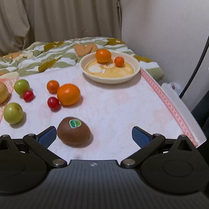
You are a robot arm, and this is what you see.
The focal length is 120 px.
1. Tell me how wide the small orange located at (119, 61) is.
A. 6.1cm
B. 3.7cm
B
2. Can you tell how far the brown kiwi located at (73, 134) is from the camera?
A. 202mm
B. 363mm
A
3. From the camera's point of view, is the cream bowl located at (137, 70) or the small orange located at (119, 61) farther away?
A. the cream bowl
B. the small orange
B
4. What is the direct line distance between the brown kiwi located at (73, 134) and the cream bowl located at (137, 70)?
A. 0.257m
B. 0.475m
A
